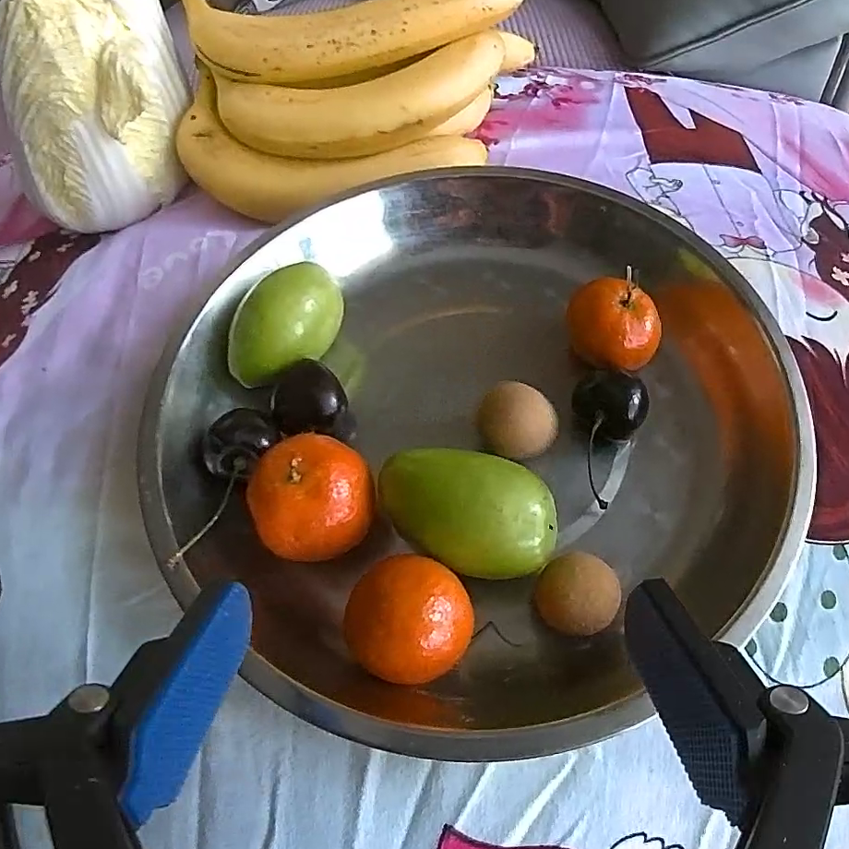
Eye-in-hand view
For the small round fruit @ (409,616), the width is 3.6 cm.
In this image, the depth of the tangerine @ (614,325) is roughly 20.0 cm.
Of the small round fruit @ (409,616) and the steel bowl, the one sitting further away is the steel bowl.
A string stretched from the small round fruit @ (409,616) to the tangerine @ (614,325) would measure 12.7 cm.
